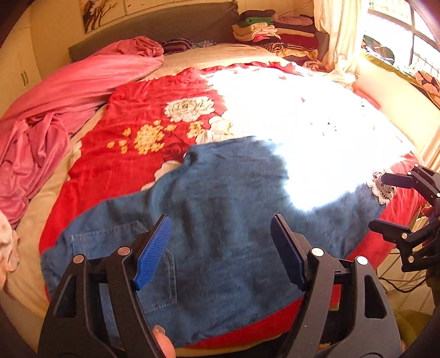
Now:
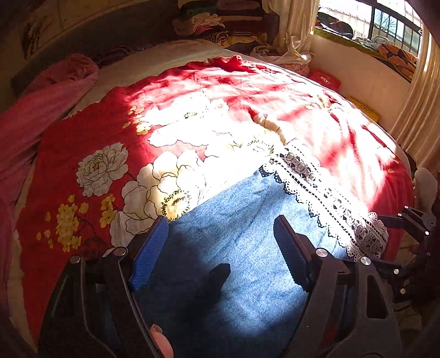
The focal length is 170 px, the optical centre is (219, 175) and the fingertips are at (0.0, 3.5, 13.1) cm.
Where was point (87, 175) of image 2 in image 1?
[176, 110]
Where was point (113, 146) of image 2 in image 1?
[199, 97]
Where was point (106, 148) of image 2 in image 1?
[194, 98]
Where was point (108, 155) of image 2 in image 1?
[196, 101]
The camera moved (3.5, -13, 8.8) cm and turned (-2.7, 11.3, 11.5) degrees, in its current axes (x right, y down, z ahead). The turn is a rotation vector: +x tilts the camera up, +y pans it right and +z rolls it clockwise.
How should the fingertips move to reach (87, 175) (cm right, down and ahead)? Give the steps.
Same point in image 1: (176, 110)
Lens distortion: too large to triangulate
Estimated depth ≈ 22.3 cm
Right of the camera ≈ -22.2 cm
Down from the camera ≈ -0.1 cm
From the fingertips = (right, down, depth) − fingertips = (-22.2, -0.1, 22.3) − (0.0, 3.5, 13.1) = (-22.2, -3.6, 9.2) cm
Between the fingers? no
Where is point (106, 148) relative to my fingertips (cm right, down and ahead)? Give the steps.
Same point in image 1: (194, 98)
Lens distortion: too large to triangulate
Estimated depth ≈ 25.5 cm
Right of the camera ≈ -20.3 cm
Down from the camera ≈ -4.9 cm
From the fingertips = (right, down, depth) − fingertips = (-20.3, -4.9, 25.5) − (0.0, 3.5, 13.1) = (-20.3, -8.4, 12.4) cm
Between the fingers? no
